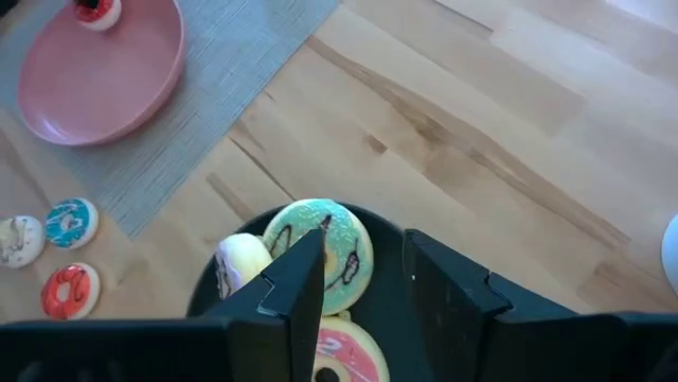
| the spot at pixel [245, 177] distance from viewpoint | 12 inches |
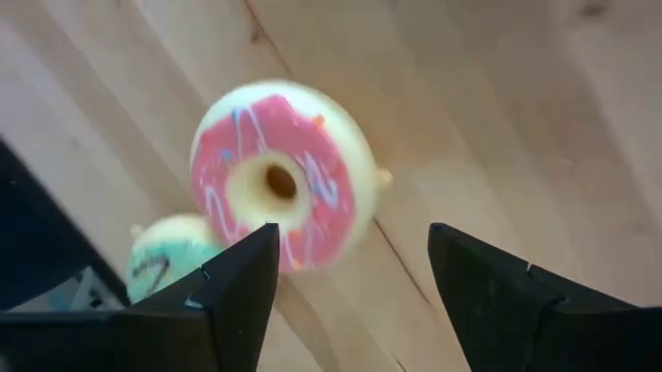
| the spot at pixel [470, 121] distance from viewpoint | 5 inches |
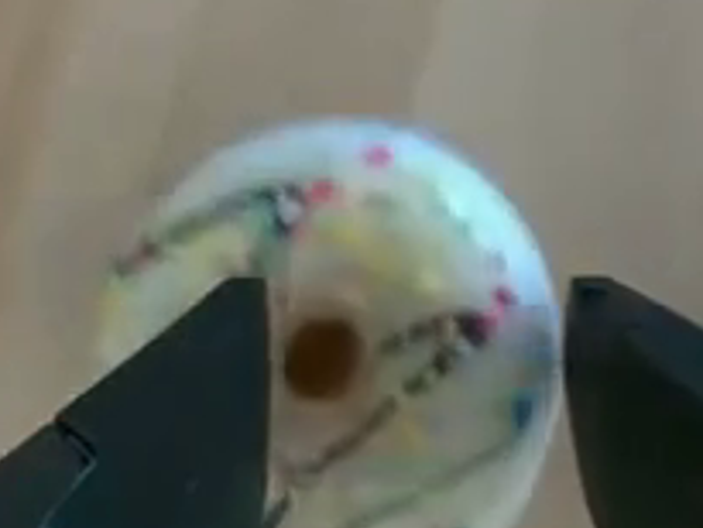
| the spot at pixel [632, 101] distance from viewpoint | 5 inches |
